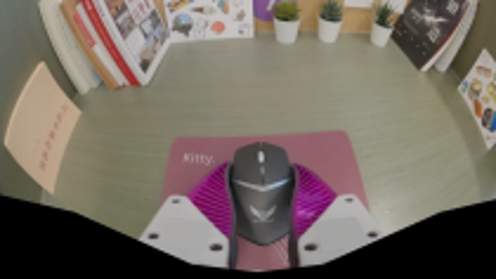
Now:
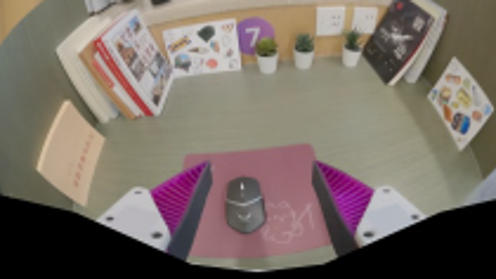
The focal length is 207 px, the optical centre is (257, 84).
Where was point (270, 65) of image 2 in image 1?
[289, 32]
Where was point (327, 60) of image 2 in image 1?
[353, 36]
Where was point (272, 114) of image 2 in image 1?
[294, 91]
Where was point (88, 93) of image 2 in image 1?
[67, 55]
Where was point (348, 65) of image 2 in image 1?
[377, 43]
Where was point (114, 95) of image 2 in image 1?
[95, 58]
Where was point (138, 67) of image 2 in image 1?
[126, 22]
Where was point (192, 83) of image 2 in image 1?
[192, 50]
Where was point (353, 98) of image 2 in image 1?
[387, 79]
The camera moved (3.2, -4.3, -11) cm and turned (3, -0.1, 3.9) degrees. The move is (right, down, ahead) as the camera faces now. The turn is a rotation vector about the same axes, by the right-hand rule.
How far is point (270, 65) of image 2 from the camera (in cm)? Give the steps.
In image 1: (289, 32)
Lens distortion: small
With the camera's turn undone = (289, 32) rotated by (-3, 0.1, -3.9) degrees = (286, 41)
Parallax in y = 41 - 65 = -24 px
Pixels from centre = 41 - 84 = -43 px
Depth = (focal length × move down - pixels from centre × move ahead) / parallax = (207 × (-4.3) - (-43) × (-11)) / (-24) = (-890.1 - 473) / (-24) = -1363.1 / (-24) = 56.8 cm
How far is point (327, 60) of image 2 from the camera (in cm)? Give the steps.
In image 1: (353, 36)
Lens distortion: too large to triangulate
Depth ≈ 61.4 cm
